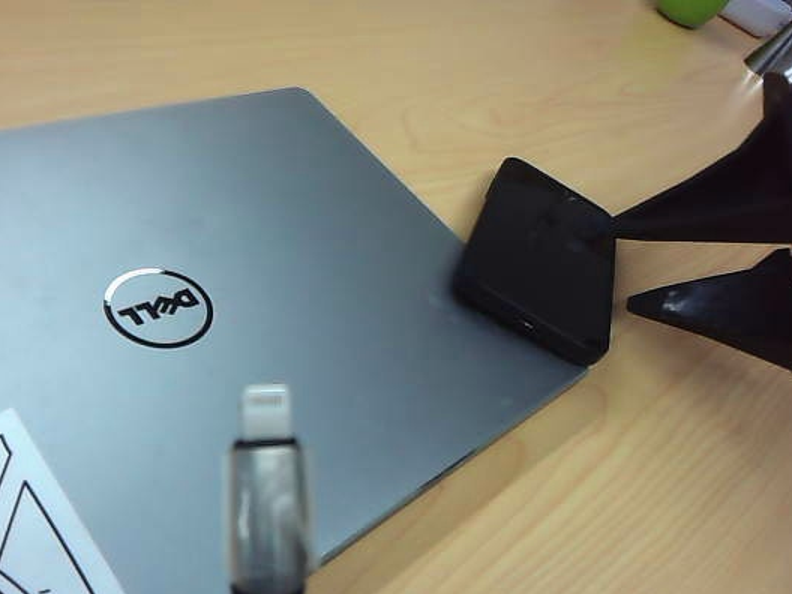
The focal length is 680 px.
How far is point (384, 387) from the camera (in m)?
0.273
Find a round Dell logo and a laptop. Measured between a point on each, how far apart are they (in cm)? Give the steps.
Round Dell logo: pixel (155, 306), depth ≈ 26.1 cm
Laptop: pixel (90, 278), depth ≈ 26.0 cm
Offset in the image plane ≈ 2.6 cm
Depth offset = 26.1 − 26.0 = 0.1 cm
Distance = √(offset in the image plane² + depth offset²) = √(2.6² + 0.1²) = 2.6 cm
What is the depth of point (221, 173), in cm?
32.3
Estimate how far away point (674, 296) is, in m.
0.351
